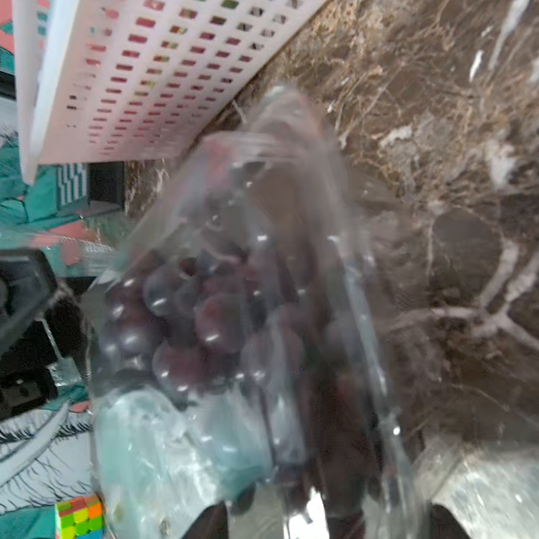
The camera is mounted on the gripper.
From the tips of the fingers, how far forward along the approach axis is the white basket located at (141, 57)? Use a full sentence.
The approach-axis offset between the TCP and the white basket is 131 millimeters.
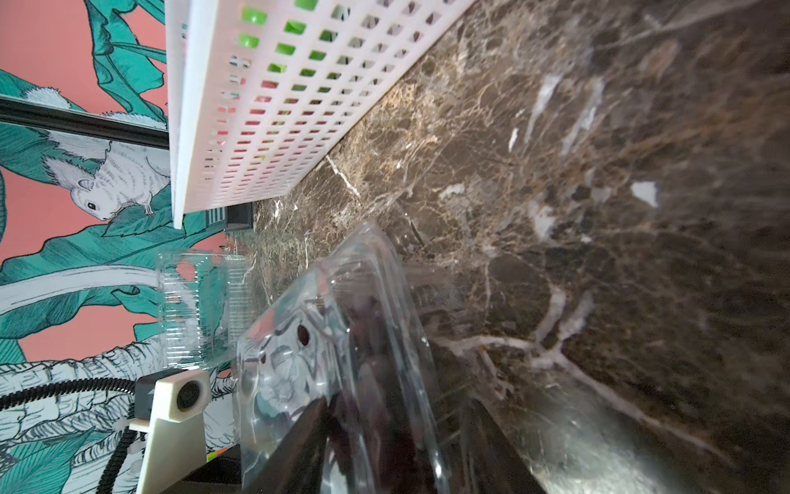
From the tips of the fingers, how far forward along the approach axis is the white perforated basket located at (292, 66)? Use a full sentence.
The approach-axis offset between the TCP and the white perforated basket is 75 millimeters.
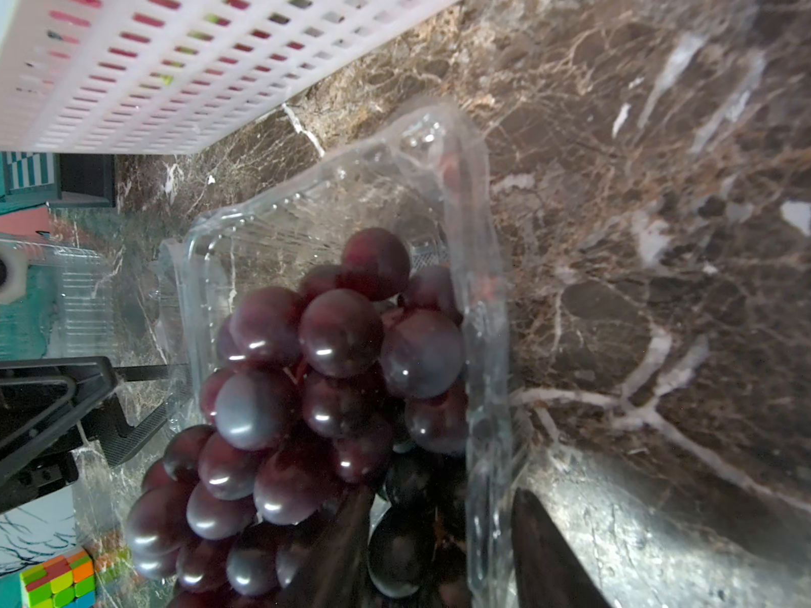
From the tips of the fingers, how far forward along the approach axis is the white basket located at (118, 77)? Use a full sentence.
The approach-axis offset between the TCP and the white basket is 80 millimeters.
